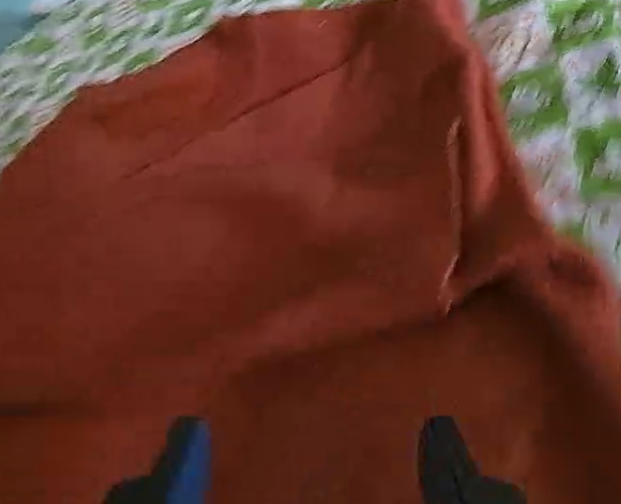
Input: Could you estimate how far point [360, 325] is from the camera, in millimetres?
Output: Point [360, 325] sits about 216mm away.
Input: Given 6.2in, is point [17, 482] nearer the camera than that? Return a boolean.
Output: false
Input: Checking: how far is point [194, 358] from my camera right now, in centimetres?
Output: It's about 25.2cm away.
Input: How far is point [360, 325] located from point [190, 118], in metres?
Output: Looks like 0.229m.
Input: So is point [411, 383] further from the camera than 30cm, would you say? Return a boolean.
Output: false
